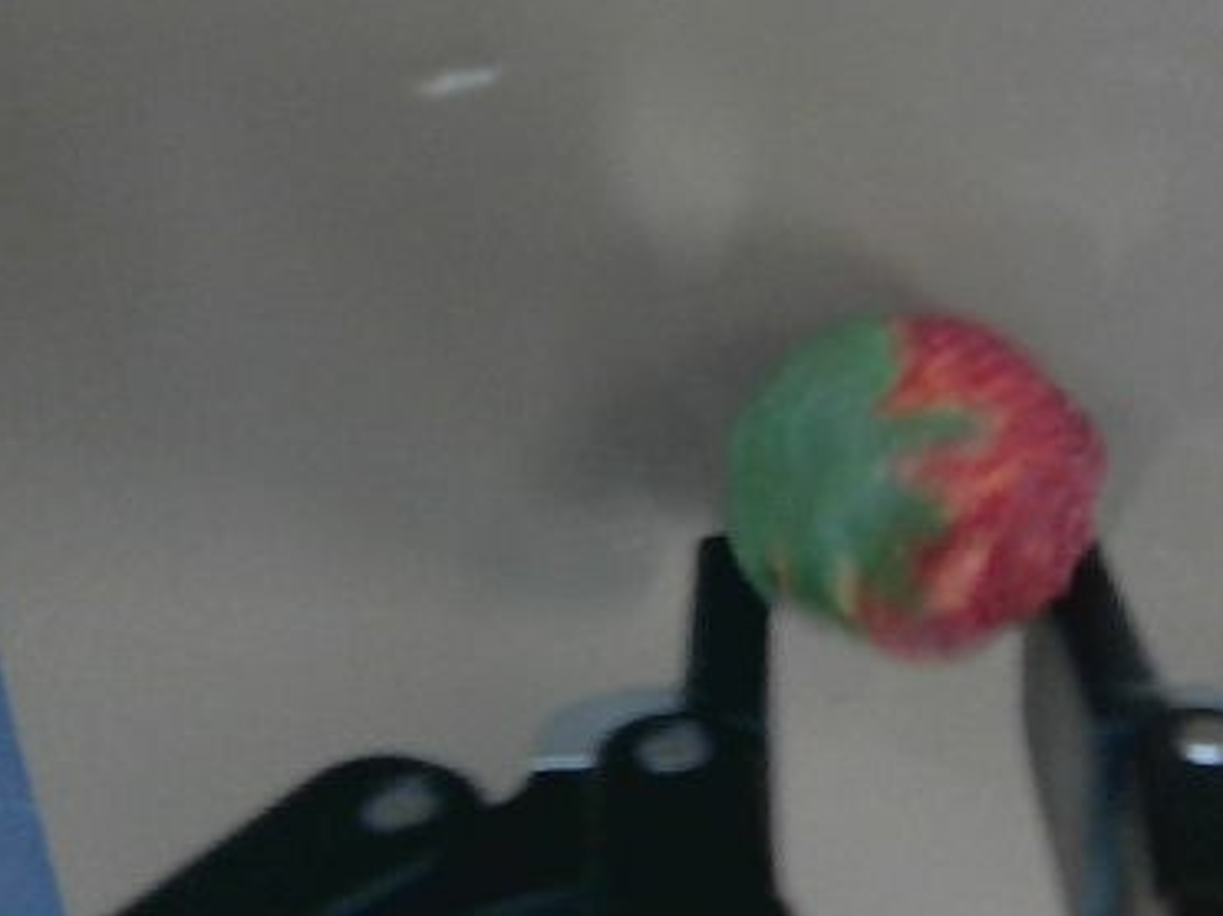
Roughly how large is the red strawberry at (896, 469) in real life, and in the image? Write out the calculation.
Actual size ≈ 3.1 cm
Edges: (753, 404), (1080, 554)
Size in the image = √((1080 - 753)² + (554 - 404)²) = 360 px
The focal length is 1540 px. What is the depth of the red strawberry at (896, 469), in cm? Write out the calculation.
Distance from the camera = focal length · actual size / size in the image = 1540 · 3.1 / 360 = 13.3 cm
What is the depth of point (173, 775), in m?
0.163
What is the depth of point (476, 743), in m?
0.168
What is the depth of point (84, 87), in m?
0.119
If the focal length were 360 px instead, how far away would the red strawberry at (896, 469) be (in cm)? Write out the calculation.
Distance from the camera = focal length · actual size / size in the image = 360 · 3.1 / 360 = 3.1 cm
